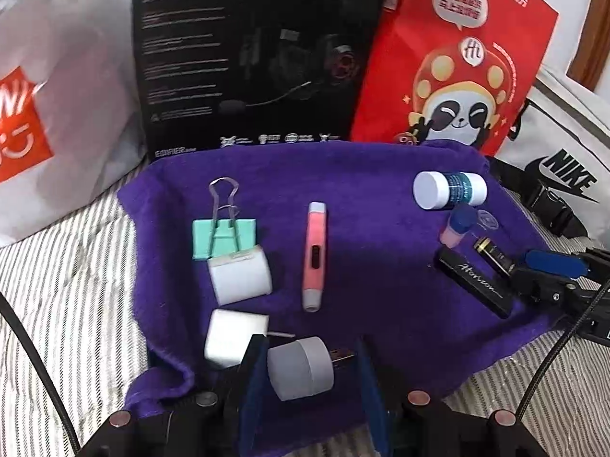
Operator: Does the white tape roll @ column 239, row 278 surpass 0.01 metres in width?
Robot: Yes
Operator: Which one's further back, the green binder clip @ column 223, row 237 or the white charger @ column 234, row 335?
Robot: Farther: the green binder clip
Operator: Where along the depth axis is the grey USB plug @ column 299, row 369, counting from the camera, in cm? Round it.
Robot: Somewhere near 11 centimetres.
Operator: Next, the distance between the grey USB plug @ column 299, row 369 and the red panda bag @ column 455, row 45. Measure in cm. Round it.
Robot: It's about 31 centimetres.
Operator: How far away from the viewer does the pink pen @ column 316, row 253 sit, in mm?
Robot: Somewhere near 186 millimetres.
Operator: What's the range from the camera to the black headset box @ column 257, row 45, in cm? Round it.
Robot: Estimated at 19 centimetres.
